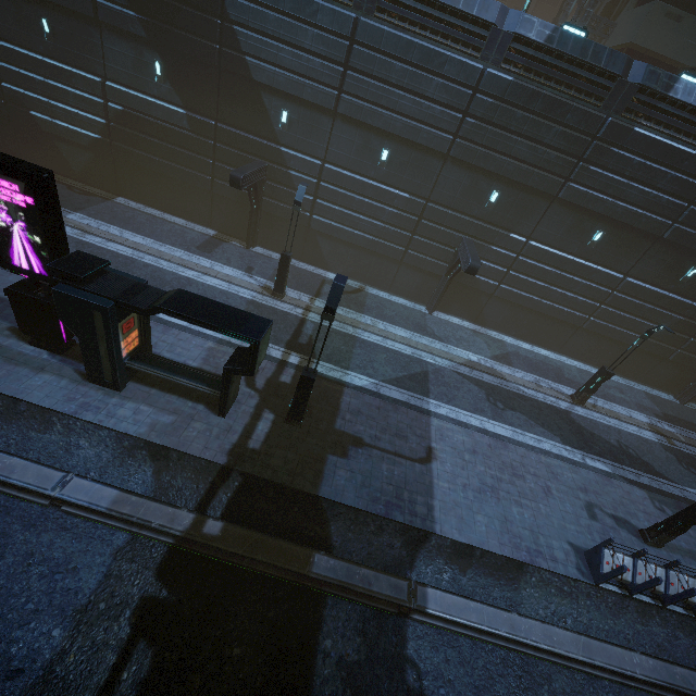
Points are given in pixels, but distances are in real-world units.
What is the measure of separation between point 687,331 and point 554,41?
17.7 metres

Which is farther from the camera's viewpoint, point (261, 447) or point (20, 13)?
point (20, 13)

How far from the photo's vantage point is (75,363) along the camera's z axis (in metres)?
11.7

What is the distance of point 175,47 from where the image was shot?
1669 centimetres

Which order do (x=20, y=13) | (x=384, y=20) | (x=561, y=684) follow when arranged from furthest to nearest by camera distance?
(x=20, y=13), (x=384, y=20), (x=561, y=684)

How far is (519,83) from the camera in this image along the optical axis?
15.5 meters

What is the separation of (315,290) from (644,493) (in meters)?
18.4

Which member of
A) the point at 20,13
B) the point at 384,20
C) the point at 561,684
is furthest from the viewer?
the point at 20,13

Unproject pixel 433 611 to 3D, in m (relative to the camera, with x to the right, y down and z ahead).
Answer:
(2.36, 7.28, 9.61)

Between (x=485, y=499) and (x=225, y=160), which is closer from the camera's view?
(x=485, y=499)

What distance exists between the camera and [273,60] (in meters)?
16.4

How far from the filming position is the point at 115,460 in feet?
34.3

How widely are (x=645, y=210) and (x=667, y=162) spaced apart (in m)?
2.21

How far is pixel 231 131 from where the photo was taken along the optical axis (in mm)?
18406

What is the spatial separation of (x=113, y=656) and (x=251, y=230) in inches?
750

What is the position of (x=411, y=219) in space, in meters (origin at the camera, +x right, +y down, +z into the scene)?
(3.58, -7.24, 19.56)

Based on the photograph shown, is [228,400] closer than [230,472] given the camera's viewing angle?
No

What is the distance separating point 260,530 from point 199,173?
62.8ft

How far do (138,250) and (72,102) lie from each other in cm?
932

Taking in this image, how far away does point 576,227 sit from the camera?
736 inches

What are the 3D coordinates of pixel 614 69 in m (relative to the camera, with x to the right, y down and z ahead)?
(11.63, -12.15, 15.16)

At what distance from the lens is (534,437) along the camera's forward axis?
16.0 m

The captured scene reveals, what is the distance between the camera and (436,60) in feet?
50.8
